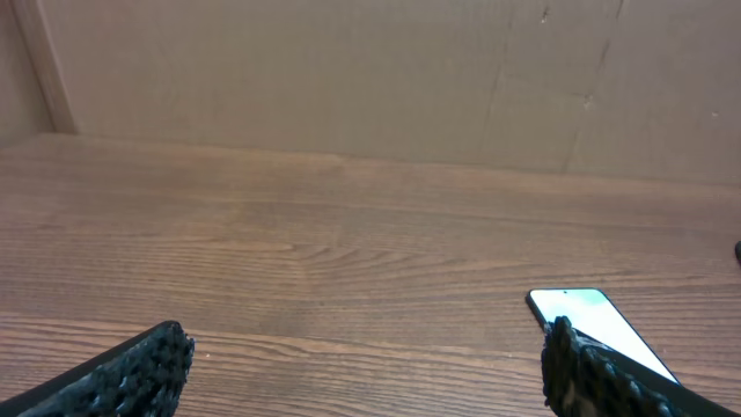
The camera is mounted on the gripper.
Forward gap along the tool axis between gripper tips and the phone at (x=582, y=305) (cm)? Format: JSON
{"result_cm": 19.5}

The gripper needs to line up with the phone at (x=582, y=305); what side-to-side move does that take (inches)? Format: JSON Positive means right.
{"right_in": 7.5}

